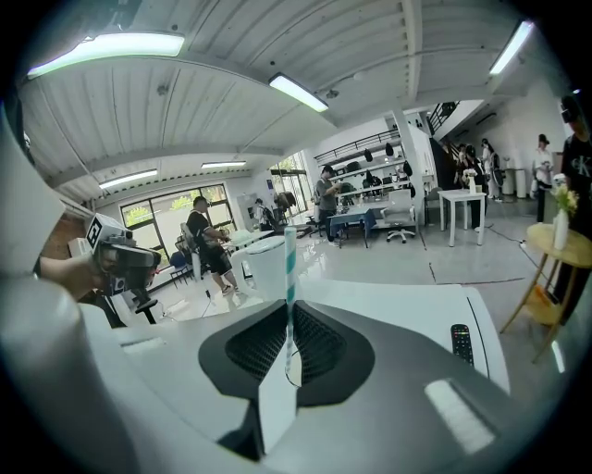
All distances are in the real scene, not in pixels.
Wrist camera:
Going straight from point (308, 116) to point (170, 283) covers 5.70 m.
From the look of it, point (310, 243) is 3.40 m from the camera.
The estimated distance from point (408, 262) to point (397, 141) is 2.41 m.
